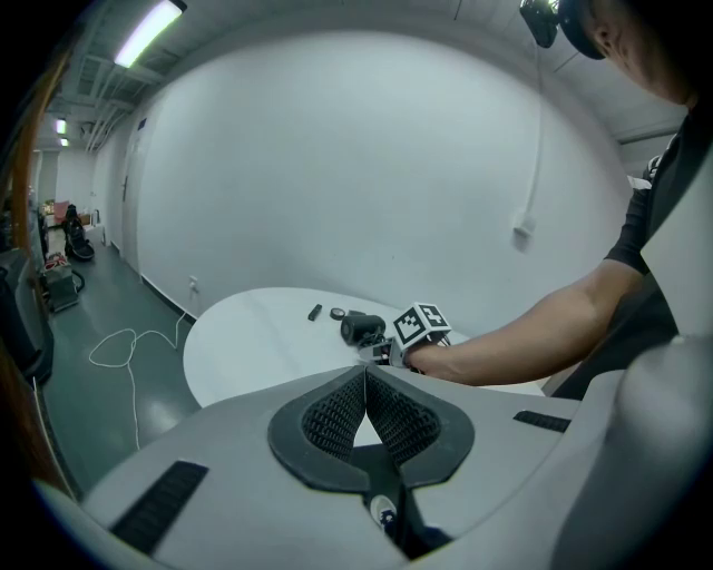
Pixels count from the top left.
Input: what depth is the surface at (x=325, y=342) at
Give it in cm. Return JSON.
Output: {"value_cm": 43.1}
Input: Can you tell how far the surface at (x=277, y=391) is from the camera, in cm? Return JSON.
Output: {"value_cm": 6.9}
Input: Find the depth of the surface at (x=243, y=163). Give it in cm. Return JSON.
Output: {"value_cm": 65.8}
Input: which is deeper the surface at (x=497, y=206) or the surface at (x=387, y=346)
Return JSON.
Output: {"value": "surface at (x=497, y=206)"}
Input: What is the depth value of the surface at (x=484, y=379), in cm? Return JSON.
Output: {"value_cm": 20.9}
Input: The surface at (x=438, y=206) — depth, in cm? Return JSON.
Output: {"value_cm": 61.6}
